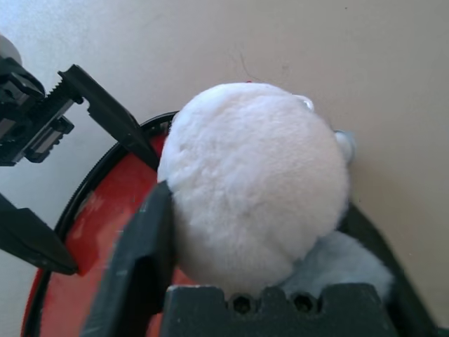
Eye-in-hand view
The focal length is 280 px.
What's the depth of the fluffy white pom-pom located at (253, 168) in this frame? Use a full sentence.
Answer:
From where the picture was taken, the fluffy white pom-pom located at (253, 168) is about 3.6 inches away.
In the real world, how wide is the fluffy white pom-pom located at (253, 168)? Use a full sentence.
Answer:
The width across the fluffy white pom-pom located at (253, 168) works out to 2.4 inches.
